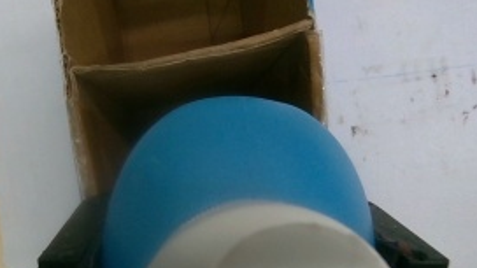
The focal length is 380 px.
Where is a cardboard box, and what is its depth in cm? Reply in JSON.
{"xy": [170, 42], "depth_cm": 30.0}
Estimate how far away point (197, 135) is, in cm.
7.8
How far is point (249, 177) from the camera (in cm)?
7.0
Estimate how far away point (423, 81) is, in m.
0.303
